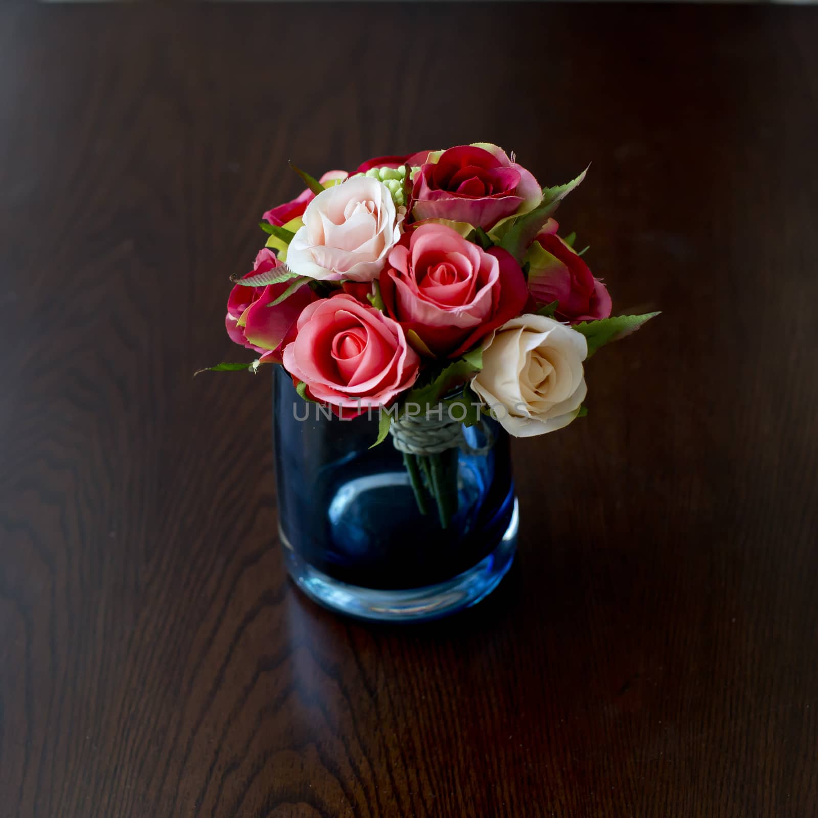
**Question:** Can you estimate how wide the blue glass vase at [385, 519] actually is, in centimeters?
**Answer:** The blue glass vase at [385, 519]: about 10 centimeters.

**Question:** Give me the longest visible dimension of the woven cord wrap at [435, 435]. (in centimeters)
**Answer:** That's around 4 centimeters.

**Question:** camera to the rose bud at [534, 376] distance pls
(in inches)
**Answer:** The camera is 20 inches from the rose bud at [534, 376].

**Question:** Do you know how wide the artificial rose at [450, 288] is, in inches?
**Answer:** I'd estimate 2 inches.

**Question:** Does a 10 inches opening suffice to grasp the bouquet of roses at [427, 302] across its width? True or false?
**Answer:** true

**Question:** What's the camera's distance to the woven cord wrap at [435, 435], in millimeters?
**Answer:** Looks like 570 millimeters.

